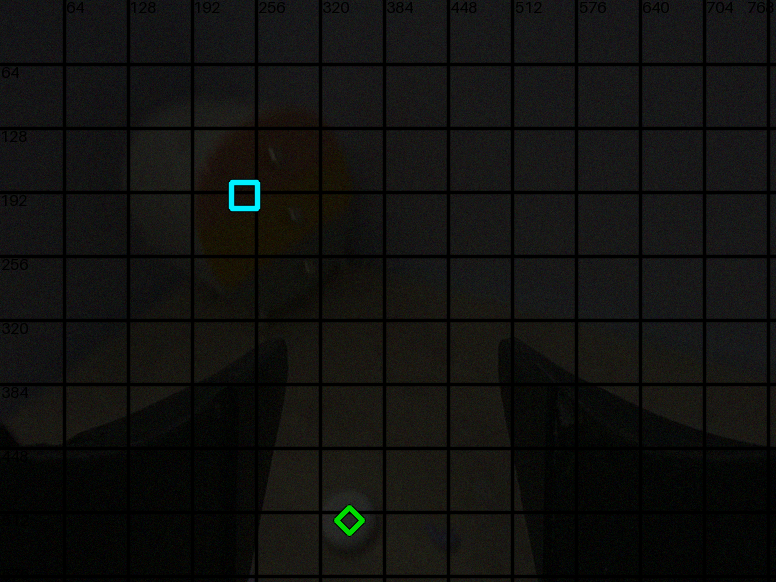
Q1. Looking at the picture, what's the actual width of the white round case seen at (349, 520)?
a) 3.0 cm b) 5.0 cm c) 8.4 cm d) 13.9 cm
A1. b

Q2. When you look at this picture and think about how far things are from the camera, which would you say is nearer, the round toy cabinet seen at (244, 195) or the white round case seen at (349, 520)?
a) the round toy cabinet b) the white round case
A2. b

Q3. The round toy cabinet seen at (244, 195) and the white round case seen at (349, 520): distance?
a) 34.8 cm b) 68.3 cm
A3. a

